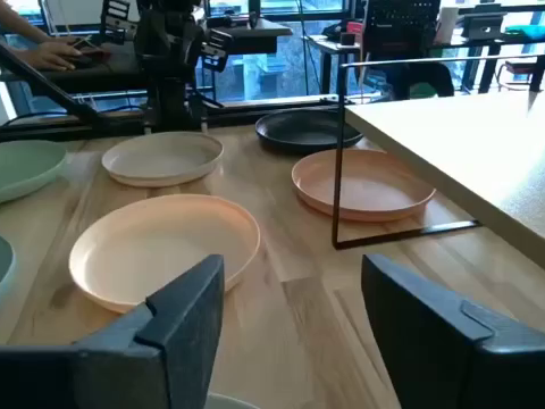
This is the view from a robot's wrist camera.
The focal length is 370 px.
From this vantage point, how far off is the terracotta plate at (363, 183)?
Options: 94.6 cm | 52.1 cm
52.1 cm
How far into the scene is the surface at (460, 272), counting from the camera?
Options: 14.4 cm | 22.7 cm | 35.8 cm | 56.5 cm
35.8 cm
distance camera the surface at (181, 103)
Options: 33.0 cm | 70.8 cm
70.8 cm
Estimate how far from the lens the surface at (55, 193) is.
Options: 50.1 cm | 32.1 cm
50.1 cm
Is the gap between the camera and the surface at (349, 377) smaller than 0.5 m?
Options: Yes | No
Yes
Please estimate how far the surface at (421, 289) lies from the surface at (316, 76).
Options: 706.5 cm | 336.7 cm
336.7 cm
